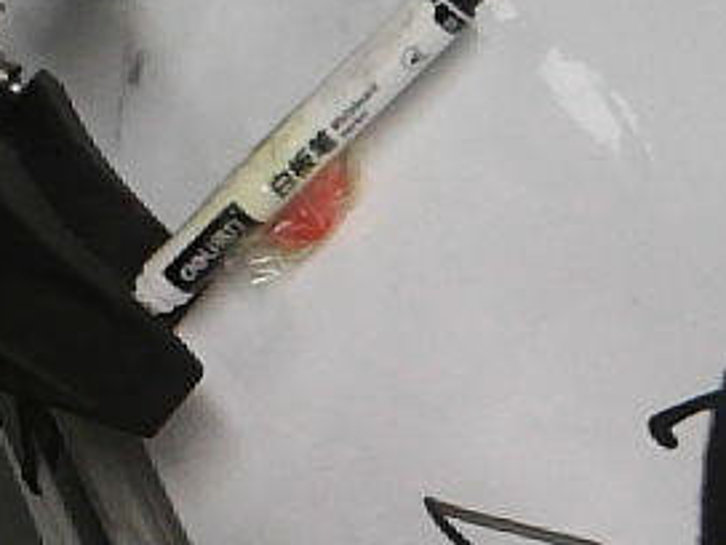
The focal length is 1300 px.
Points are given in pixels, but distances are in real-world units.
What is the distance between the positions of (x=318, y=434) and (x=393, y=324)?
0.110 ft

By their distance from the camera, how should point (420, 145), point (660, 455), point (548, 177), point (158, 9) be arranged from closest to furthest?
point (660, 455), point (548, 177), point (420, 145), point (158, 9)

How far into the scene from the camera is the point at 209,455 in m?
0.348

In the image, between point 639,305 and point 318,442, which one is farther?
point 318,442

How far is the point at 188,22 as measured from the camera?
37.7 cm

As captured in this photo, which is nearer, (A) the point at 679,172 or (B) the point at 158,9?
(A) the point at 679,172

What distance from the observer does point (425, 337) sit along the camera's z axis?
0.316 meters

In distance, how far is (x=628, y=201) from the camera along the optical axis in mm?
292

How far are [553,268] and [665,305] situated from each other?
2.8 centimetres

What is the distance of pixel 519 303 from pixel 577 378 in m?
0.022

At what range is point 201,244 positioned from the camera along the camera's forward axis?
0.328 meters

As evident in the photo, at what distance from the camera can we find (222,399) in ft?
1.142

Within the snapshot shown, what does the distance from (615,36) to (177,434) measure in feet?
0.510

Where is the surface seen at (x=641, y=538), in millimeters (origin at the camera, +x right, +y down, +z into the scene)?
(58, 54, 281)

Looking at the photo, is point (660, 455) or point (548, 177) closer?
point (660, 455)

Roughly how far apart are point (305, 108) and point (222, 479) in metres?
0.098

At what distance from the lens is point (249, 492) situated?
1.111 feet

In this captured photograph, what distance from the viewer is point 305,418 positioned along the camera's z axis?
13.09 inches

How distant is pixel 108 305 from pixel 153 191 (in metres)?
0.093

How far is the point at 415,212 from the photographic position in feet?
1.060

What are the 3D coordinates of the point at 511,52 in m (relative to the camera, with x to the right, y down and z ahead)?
(0.036, -0.053, 0.314)

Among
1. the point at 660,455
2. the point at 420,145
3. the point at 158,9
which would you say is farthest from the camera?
the point at 158,9

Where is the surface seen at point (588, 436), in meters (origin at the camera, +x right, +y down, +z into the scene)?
(0.049, 0.035, 0.290)
